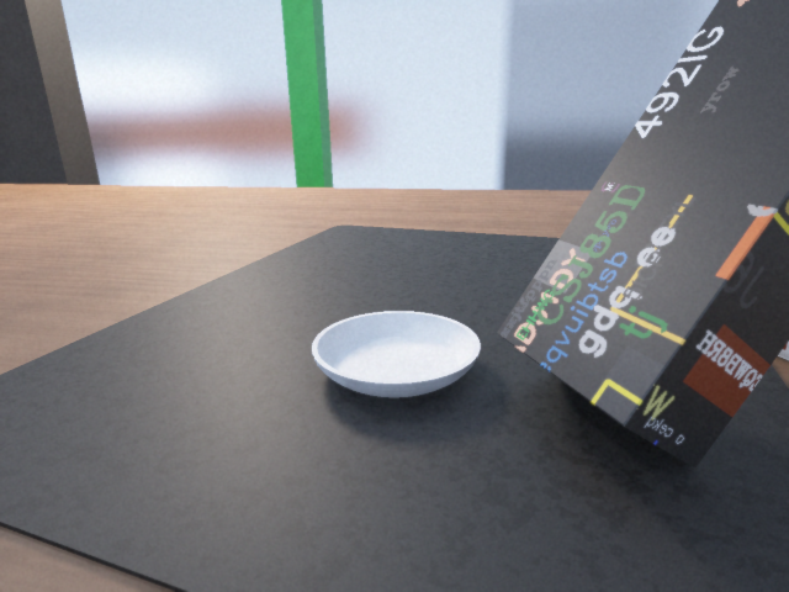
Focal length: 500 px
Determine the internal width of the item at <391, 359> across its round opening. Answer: 77 mm
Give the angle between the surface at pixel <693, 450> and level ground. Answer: 90°
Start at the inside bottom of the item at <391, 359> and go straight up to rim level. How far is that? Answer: 11 mm
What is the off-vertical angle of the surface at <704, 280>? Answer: 36°
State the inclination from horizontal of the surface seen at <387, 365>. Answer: 0°
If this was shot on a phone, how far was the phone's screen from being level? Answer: 70°
